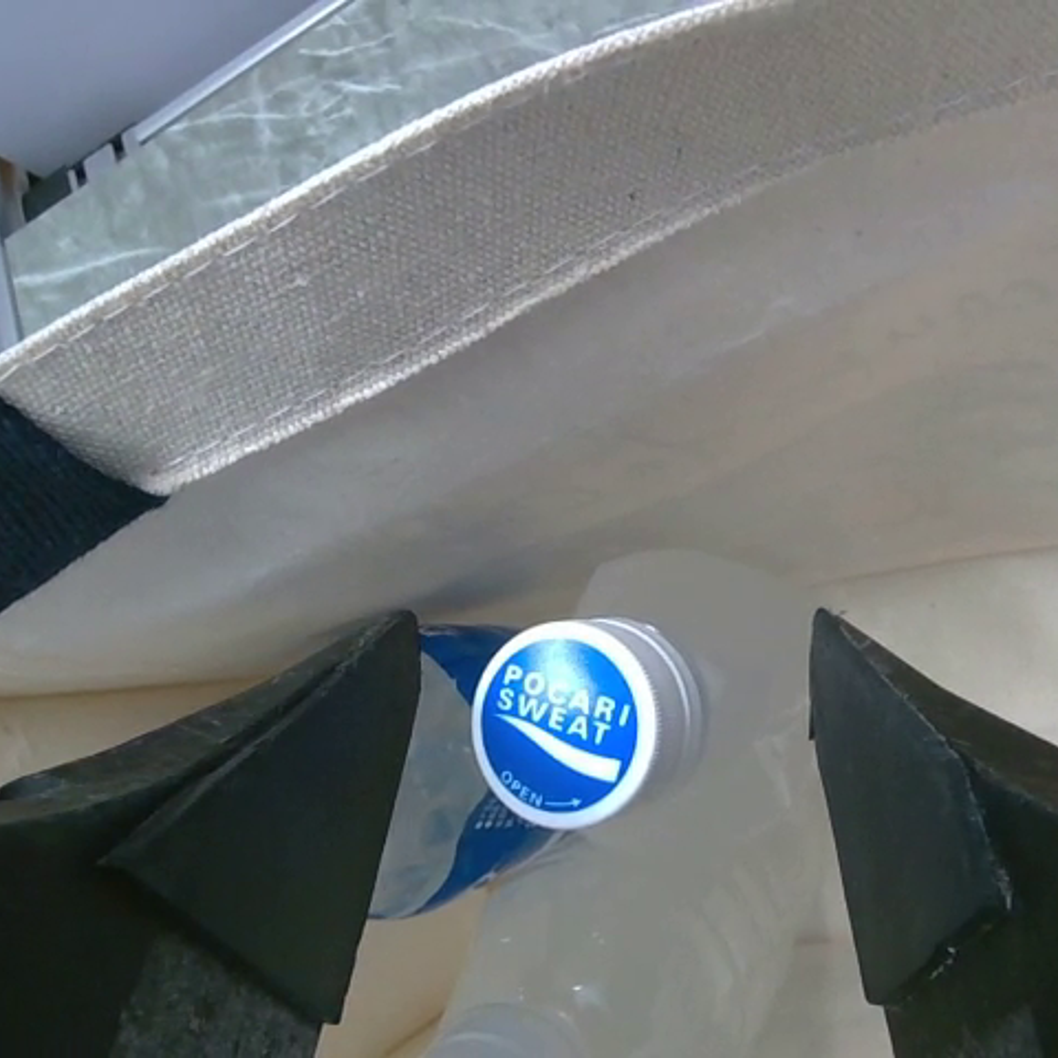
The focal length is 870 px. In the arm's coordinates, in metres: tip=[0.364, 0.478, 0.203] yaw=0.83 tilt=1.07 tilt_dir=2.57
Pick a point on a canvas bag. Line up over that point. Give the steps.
Canvas bag: at (915, 309)
Spot straight below the gripper: (610, 631)
Offset right in the image ~ 0.053 m
Offset up in the image ~ 0.046 m
Image right, in the arm's axes = (cos(yaw), sin(yaw)) = (cos(0.83), sin(0.83)) = (0.675, 0.738)
Image up, in the arm's axes = (-sin(yaw), cos(yaw)) = (-0.738, 0.675)
Move = offset right * image right + offset up * image up = 0.053 * (0.675, 0.738) + 0.046 * (-0.738, 0.675) = (0.002, 0.070) m
New position = tip + move = (0.364, 0.478) + (0.002, 0.070) = (0.366, 0.548) m
Distance to move = sqrt(0.002**2 + 0.070**2) = 0.070 m
Lined up before moving (within 0.02 m)? 0.070 >= 0.02, so no
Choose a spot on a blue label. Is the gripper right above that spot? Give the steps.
Blue label: at (558, 721)
Spot straight below the gripper: (610, 631)
Offset right in the image ~ 0.002 m
Offset up in the image ~ -0.014 m
Image right, in the arm's axes = (cos(yaw), sin(yaw)) = (cos(0.83), sin(0.83)) = (0.675, 0.738)
Image up, in the arm's axes = (-sin(yaw), cos(yaw)) = (-0.738, 0.675)
Move = offset right * image right + offset up * image up = 0.002 * (0.675, 0.738) + (-0.014) * (-0.738, 0.675) = (0.012, -0.008) m
New position = tip + move = (0.364, 0.478) + (0.012, -0.008) = (0.376, 0.470) m
Distance to move = sqrt(0.012**2 + (-0.008)**2) = 0.014 m
Lined up (within 0.02 m)? 0.014 < 0.02, so yes
